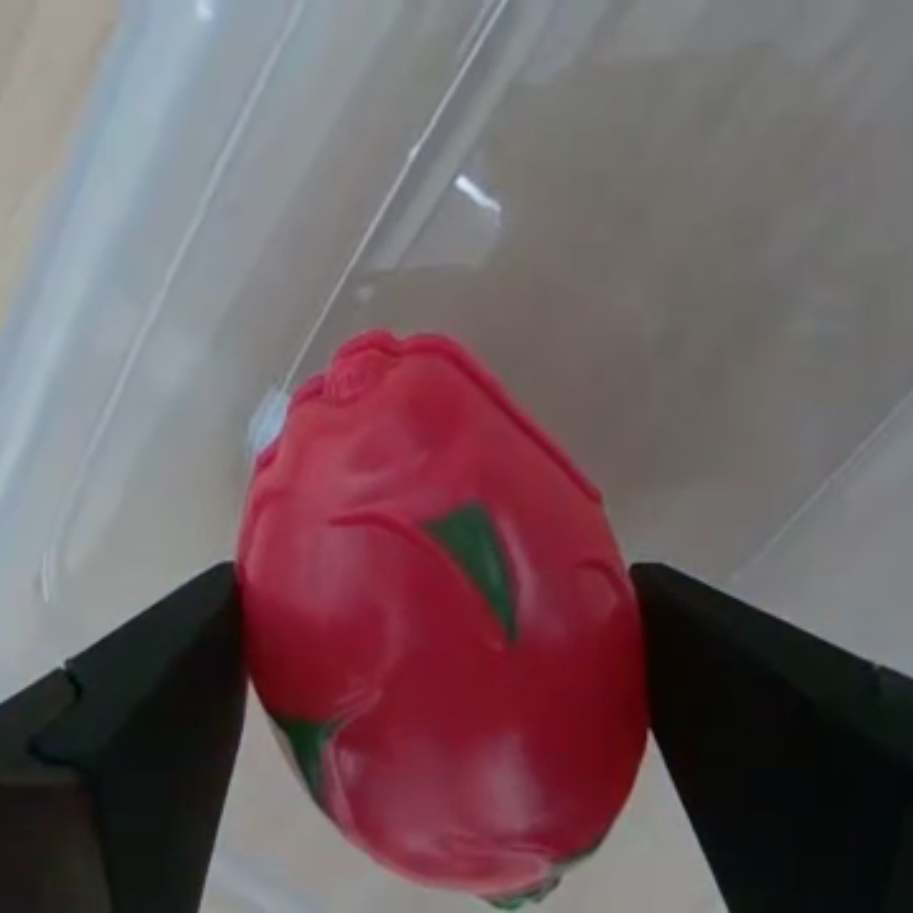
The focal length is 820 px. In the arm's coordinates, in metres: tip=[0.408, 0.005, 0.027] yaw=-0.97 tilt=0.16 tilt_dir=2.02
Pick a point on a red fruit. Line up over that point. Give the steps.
Red fruit: pixel (445, 637)
Going straight down, the gripper lands at: (450, 608)
Error right in the image ≈ 0.001 m
Error up in the image ≈ 0.009 m (measured in the arm's xy plane; from this camera angle, the point appears below the landing spot)
Image right, in the arm's axes = (cos(yaw), sin(yaw)) = (cos(-0.97), sin(-0.97)) = (0.565, -0.825)
Image up, in the arm's axes = (-sin(yaw), cos(yaw)) = (0.825, 0.565)
Move = error right * image right + error up * image up = 0.001 * (0.565, -0.825) + 0.009 * (0.825, 0.565) = (0.008, 0.004) m
New position = tip + move = (0.408, 0.005) + (0.008, 0.004) = (0.416, 0.009) m
Length of the move = sqrt(0.008^2 + 0.004^2) = 0.009 m
Already lined up (within 0.02 m)? 0.009 < 0.02, so yes
